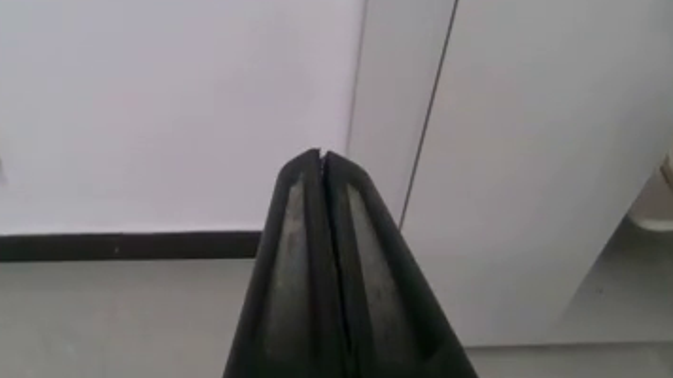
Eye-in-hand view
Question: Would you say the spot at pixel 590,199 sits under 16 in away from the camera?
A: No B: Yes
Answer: A: No

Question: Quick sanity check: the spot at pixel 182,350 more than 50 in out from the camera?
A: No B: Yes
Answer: A: No

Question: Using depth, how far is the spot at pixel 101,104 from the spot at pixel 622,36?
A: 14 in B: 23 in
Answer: B: 23 in

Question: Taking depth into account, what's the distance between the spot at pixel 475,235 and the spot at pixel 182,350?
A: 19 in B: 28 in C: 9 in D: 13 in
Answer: A: 19 in

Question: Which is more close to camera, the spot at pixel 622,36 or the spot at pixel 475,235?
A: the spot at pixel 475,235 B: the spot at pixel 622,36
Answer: B: the spot at pixel 622,36

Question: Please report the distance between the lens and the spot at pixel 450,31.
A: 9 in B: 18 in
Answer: B: 18 in

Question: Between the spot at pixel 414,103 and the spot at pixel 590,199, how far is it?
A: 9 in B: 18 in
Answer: A: 9 in

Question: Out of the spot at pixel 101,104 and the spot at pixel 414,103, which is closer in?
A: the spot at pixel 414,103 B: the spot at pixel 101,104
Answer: A: the spot at pixel 414,103

